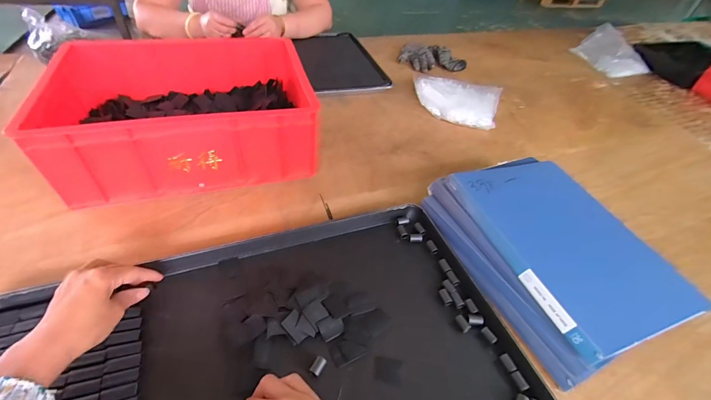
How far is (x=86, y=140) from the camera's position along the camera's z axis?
0.445 meters

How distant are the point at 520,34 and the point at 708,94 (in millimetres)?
598

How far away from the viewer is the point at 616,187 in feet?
2.174

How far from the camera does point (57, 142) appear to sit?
43.5 cm

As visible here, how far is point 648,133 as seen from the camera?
0.816 m

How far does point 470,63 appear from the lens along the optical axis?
1048 mm

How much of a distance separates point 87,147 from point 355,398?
473 mm

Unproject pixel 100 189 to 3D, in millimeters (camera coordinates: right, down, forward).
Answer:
(-388, -16, 506)

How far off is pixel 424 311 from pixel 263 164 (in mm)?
348

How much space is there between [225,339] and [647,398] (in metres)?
0.512

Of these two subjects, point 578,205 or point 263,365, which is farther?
point 578,205

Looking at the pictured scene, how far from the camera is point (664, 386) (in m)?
0.408

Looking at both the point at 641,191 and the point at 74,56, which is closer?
the point at 74,56

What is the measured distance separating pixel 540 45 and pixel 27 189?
4.844ft

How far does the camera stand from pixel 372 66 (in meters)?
0.947

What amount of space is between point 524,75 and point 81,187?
44.22 inches

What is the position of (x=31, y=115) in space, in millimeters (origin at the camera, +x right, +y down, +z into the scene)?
(-448, -117, 462)

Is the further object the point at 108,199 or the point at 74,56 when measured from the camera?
the point at 74,56

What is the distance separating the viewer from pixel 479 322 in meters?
0.435

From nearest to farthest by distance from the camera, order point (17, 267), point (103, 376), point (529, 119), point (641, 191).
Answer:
point (103, 376)
point (17, 267)
point (641, 191)
point (529, 119)

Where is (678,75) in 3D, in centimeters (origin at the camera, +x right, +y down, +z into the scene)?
(103.8, -40.0, 107.0)

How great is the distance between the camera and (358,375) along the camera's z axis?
0.386 metres

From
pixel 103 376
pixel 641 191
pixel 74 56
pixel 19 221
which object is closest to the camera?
pixel 103 376
